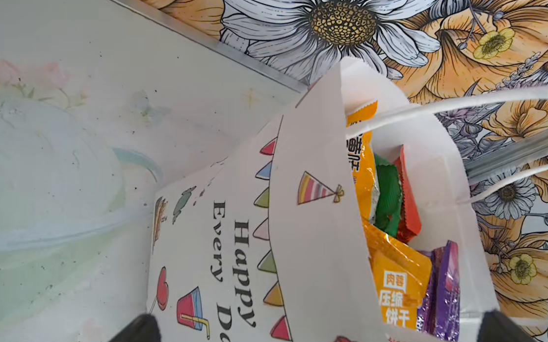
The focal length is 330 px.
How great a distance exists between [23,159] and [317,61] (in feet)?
1.33

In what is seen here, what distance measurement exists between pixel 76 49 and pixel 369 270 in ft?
1.35

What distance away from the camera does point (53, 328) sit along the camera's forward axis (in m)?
0.31

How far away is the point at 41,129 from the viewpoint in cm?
35.7

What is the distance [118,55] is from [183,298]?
0.31 m

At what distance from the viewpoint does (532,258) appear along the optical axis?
2.203 ft

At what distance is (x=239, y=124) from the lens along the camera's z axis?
0.48 metres

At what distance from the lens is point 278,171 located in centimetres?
17.1

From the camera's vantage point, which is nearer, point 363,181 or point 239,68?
point 363,181

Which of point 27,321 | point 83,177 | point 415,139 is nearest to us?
point 415,139

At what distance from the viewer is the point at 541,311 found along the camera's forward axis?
2.093ft

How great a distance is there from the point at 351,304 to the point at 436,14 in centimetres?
47.0

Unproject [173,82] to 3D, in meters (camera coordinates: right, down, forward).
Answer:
(-0.127, -0.110, 0.448)

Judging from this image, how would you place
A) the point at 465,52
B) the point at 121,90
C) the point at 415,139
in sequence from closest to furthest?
the point at 415,139, the point at 121,90, the point at 465,52

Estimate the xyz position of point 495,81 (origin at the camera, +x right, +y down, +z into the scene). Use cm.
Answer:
(41.4, -15.7, 55.3)

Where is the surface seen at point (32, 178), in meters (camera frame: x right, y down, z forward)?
(-0.216, 0.005, 0.339)

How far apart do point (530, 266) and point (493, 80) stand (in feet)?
1.35

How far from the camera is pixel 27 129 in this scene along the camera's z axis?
13.83 inches

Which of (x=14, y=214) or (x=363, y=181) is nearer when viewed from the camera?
(x=363, y=181)

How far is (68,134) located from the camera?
367 millimetres

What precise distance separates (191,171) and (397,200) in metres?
0.27

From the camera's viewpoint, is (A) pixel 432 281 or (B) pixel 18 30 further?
(B) pixel 18 30

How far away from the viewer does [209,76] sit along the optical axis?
1.575 feet
